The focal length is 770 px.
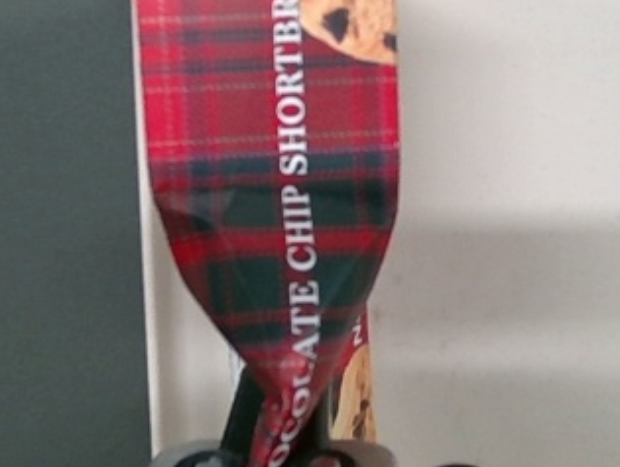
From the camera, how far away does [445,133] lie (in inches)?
9.54

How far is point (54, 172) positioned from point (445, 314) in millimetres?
135

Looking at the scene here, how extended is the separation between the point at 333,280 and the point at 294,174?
1.7 centimetres

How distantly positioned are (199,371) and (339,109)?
16.9 centimetres

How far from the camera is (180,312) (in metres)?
0.254

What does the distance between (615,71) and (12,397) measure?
0.224 metres

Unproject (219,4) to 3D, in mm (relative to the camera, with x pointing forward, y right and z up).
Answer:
(106, -13, 32)

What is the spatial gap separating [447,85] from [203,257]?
14.9cm

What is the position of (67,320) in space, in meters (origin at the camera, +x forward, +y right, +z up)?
(0.256, -0.079, -0.028)

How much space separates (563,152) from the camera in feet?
0.800

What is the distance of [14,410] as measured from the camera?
0.264 m

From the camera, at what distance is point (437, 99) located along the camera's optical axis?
9.45 inches

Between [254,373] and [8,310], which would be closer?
[254,373]

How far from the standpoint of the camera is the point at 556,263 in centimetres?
25.2

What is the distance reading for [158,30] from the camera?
4.18 inches

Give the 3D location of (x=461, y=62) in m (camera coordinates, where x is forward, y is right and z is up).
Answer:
(0.237, 0.048, 0.054)

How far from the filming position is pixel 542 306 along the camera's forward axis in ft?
0.837

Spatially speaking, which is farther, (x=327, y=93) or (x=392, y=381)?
(x=392, y=381)

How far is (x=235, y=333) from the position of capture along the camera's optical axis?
11.4 cm

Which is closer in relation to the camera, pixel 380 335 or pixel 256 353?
pixel 256 353

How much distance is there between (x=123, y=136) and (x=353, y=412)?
0.123 m
